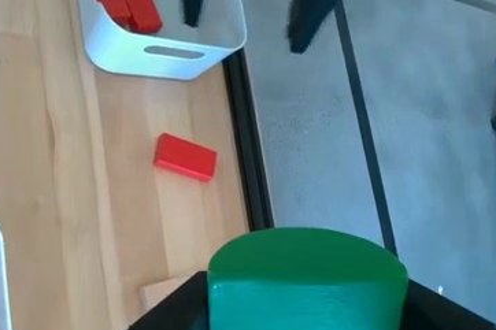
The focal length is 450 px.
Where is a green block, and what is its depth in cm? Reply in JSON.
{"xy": [306, 284], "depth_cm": 8.8}
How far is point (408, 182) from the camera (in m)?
1.97
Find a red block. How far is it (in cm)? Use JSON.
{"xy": [187, 158], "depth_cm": 44.4}
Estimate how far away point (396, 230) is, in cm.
187.2
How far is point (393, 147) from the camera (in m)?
1.96
